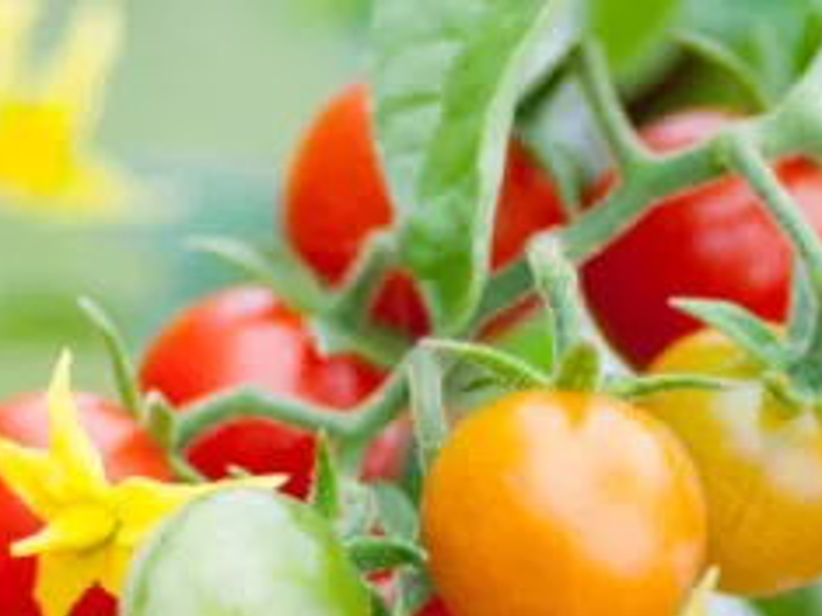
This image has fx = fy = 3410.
the orange tomato at (564, 530) depth value:
30.3 cm
